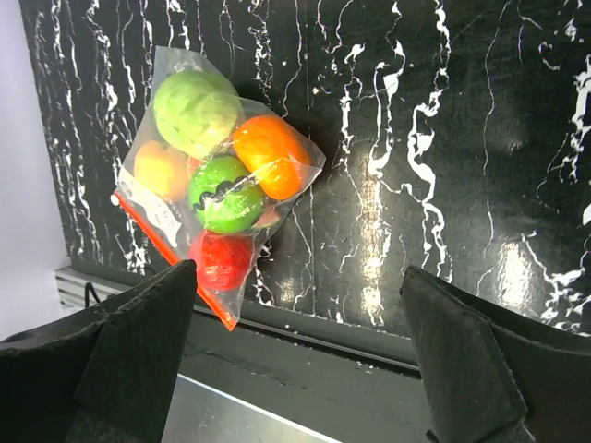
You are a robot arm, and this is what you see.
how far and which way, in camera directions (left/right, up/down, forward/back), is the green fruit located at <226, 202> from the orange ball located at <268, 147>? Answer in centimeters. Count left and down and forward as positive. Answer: [+4.1, +5.0, +1.4]
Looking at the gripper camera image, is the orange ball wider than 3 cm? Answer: Yes
